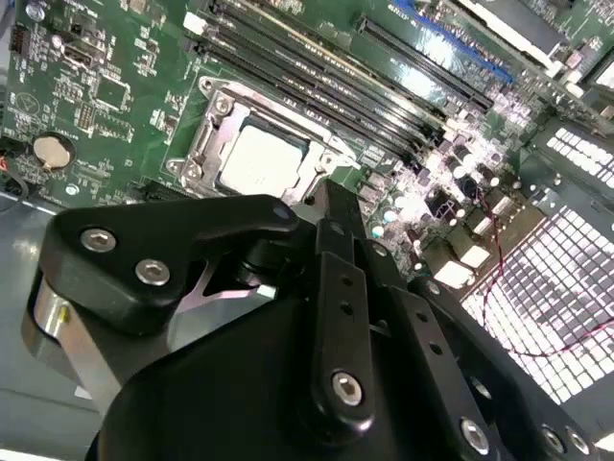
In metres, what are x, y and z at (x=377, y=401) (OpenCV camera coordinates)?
(0.014, 0.034, 0.074)

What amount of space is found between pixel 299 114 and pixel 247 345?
173mm

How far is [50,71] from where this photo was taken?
20.4 cm

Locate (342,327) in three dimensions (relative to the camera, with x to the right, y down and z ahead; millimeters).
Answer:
(7, 20, 77)

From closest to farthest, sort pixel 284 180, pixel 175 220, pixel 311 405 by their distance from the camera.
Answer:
pixel 311 405
pixel 175 220
pixel 284 180

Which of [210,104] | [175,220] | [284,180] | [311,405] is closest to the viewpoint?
[311,405]

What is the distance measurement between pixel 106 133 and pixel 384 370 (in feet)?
0.704

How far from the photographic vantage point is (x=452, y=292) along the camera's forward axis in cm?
27.3

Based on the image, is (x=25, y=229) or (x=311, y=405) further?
(x=25, y=229)

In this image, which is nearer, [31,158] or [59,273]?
[59,273]

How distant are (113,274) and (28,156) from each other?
21.7 centimetres

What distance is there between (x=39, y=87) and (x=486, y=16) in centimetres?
22.6

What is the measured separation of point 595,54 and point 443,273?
0.505 feet

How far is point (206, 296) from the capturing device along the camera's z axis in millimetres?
104

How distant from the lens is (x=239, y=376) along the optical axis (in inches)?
2.63

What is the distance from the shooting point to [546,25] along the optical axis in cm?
13.9

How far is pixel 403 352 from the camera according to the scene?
0.281ft

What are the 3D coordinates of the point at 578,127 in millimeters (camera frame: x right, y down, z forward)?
(153, -56, 211)

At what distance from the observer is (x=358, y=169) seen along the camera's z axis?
24.5 cm

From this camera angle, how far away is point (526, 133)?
237 millimetres

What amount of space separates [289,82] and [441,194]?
126 millimetres

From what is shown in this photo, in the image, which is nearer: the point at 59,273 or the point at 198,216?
the point at 59,273

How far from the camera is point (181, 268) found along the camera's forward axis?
0.255 feet
